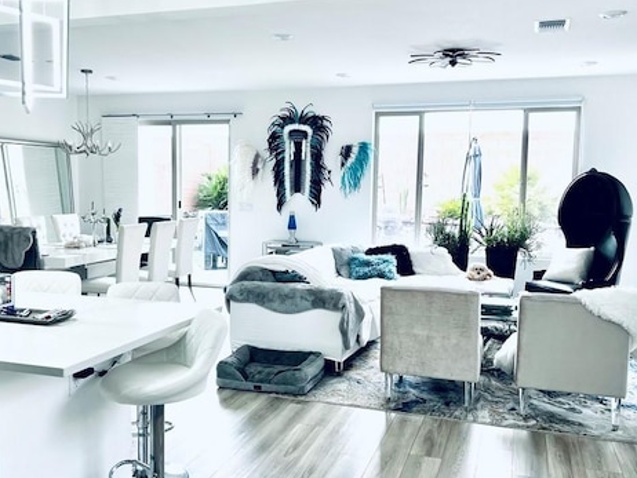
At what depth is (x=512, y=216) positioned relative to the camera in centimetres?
760

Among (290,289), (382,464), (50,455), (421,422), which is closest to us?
(50,455)

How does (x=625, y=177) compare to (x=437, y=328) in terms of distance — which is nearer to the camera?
(x=437, y=328)

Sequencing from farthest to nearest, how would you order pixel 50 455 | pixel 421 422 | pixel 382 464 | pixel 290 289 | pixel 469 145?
pixel 469 145, pixel 290 289, pixel 421 422, pixel 382 464, pixel 50 455

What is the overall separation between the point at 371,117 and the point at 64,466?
638 cm

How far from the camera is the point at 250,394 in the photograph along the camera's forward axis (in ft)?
14.6

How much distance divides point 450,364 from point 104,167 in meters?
6.58

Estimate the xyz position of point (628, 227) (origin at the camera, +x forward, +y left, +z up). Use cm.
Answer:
(645, -294, 10)

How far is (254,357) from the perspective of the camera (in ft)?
16.2

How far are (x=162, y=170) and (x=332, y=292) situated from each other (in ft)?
16.6

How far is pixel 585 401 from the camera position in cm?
442

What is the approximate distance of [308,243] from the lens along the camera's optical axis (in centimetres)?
830

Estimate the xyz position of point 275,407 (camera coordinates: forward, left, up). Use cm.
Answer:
(420, 28, -108)

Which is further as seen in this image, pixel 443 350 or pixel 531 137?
pixel 531 137

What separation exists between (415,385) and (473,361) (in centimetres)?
64

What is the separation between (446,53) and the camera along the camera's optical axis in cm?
582

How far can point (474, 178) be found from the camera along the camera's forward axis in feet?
25.5

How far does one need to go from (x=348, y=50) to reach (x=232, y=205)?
3.37 m

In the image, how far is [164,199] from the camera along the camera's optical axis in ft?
29.9

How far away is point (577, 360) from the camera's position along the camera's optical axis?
12.8ft

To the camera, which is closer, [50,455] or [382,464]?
[50,455]

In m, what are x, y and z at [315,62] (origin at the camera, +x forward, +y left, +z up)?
(6.54, 0.04, 1.74)

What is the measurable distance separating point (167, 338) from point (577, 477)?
2.11m
